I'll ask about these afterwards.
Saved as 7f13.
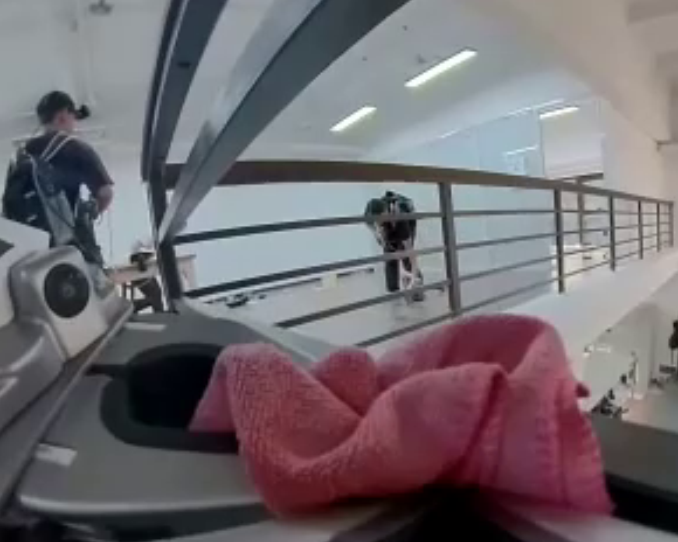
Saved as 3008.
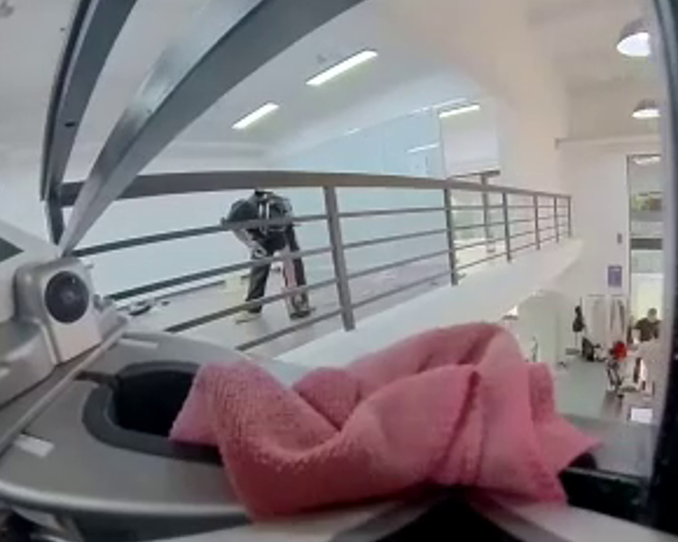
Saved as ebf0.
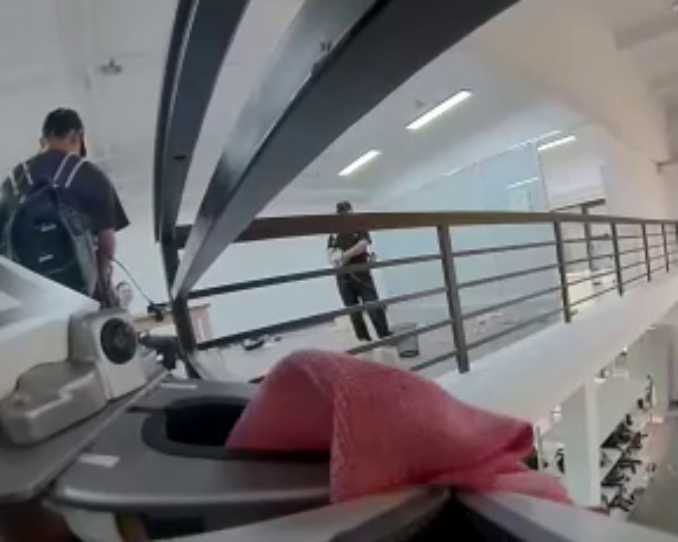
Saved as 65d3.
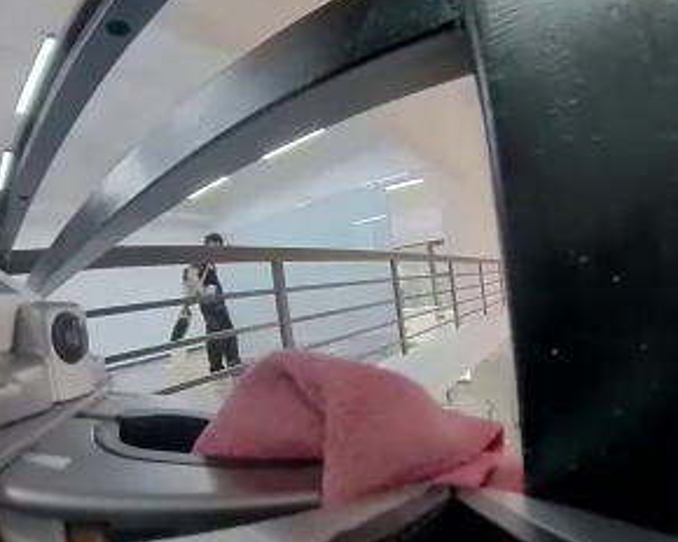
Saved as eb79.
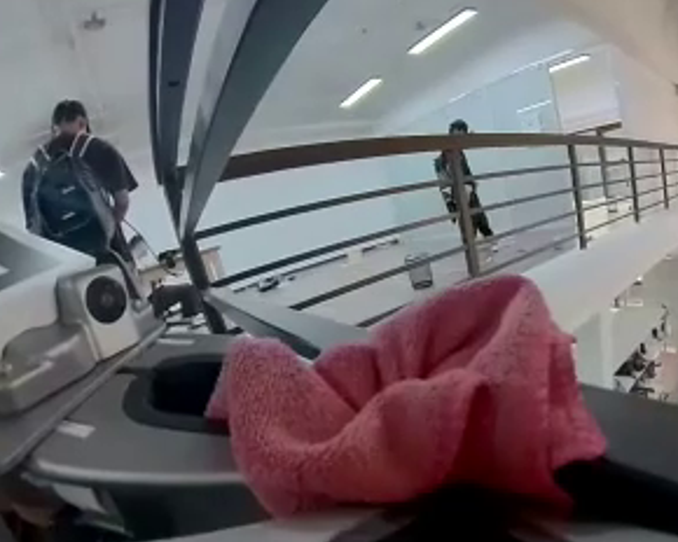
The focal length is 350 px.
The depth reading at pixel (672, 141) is 3.73 metres.
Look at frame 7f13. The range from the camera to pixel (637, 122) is 3.55 metres.
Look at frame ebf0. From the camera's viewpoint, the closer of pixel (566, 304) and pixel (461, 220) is pixel (461, 220).
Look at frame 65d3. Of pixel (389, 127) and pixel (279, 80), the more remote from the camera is pixel (389, 127).
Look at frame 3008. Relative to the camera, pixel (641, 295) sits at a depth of 5.19 metres.
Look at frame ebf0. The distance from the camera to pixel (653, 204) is 4.17 metres.
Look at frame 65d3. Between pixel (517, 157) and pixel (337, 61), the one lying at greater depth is pixel (337, 61).
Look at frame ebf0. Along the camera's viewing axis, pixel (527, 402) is 1.57 metres out.
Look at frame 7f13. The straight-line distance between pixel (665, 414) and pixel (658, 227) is 3.08 metres.
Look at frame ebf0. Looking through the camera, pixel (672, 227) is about 4.38 metres away.
